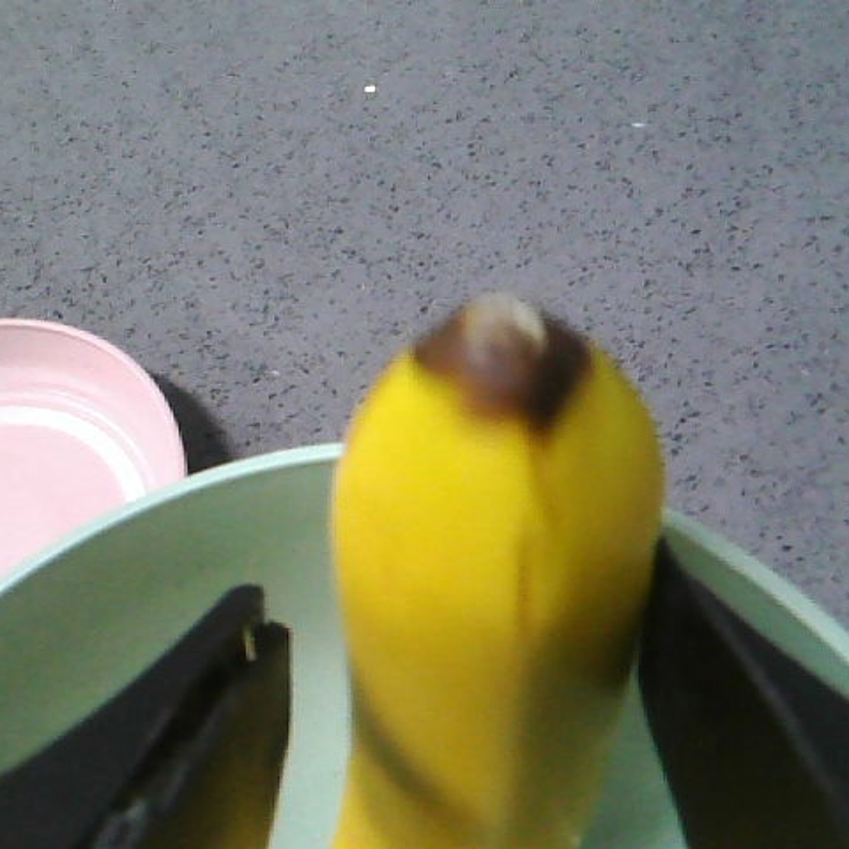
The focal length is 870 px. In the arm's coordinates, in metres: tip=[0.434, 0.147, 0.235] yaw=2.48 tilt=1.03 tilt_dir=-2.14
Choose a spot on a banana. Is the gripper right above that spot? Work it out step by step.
Banana: pixel (501, 476)
Spot straight below the gripper: (464, 643)
Gap right in the image ≈ 0.009 m
Gap up in the image ≈ 0.001 m
Image right, in the arm's axes = (cos(yaw), sin(yaw)) = (cos(2.48), sin(2.48)) = (-0.789, 0.614)
Image up, in the arm's axes = (-sin(yaw), cos(yaw)) = (-0.614, -0.789)
Move = gap right × image right + gap up × image up = 0.009 × (-0.789, 0.614) + 0.001 × (-0.614, -0.789) = (-0.008, 0.005) m
Target = tip + move = (0.434, 0.147) + (-0.008, 0.005) = (0.426, 0.152) m
Length of the move = √((-0.008)² + 0.005²) = 0.009 m
Lined up (within 0.02 m)? 0.009 < 0.02, so yes
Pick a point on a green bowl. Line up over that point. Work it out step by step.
Green bowl: pixel (76, 623)
Spot straight below the gripper: (464, 643)
Gap right in the image ≈ -0.082 m
Gap up in the image ≈ 0.025 m
Image right, in the arm's axes = (cos(yaw), sin(yaw)) = (cos(2.48), sin(2.48)) = (-0.789, 0.614)
Image up, in the arm's axes = (-sin(yaw), cos(yaw)) = (-0.614, -0.789)
Move = gap right × image right + gap up × image up = -0.082 × (-0.789, 0.614) + 0.025 × (-0.614, -0.789) = (0.049, -0.070) m
Target = tip + move = (0.434, 0.147) + (0.049, -0.070) = (0.483, 0.077) m
Length of the move = √(0.049² + (-0.070)²) = 0.085 m
Lined up before moving (within 0.02 m)? 0.085 ≥ 0.02, so no
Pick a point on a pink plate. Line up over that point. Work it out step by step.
Pink plate: pixel (25, 428)
Spot straight below the gripper: (464, 643)
Gap right in the image ≈ -0.173 m
Gap up in the image ≈ 0.139 m
Image right, in the arm's axes = (cos(yaw), sin(yaw)) = (cos(2.48), sin(2.48)) = (-0.789, 0.614)
Image up, in the arm's axes = (-sin(yaw), cos(yaw)) = (-0.614, -0.789)
Move = gap right × image right + gap up × image up = -0.173 × (-0.789, 0.614) + 0.139 × (-0.614, -0.789) = (0.051, -0.216) m
Target = tip + move = (0.434, 0.147) + (0.051, -0.216) = (0.485, -0.069) m
Length of the move = √(0.051² + (-0.216)²) = 0.222 m
Lined up before moving (within 0.02 m)? 0.222 ≥ 0.02, so no
